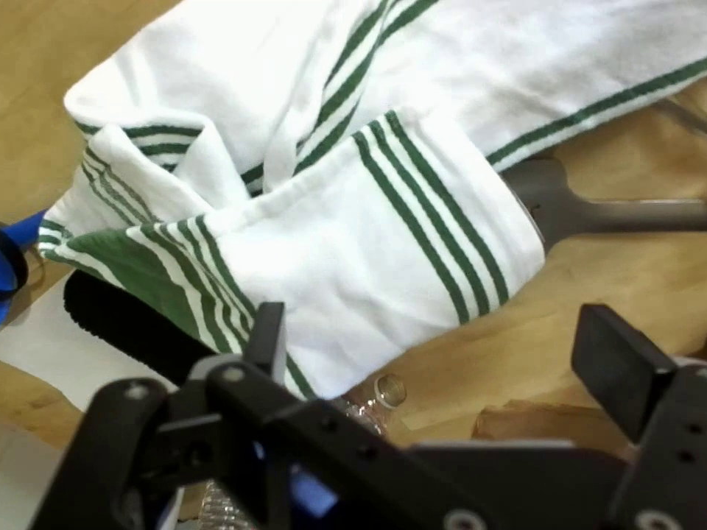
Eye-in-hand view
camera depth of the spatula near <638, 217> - 342 mm
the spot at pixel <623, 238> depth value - 366 mm
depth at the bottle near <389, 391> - 440 mm
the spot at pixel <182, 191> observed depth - 246 mm
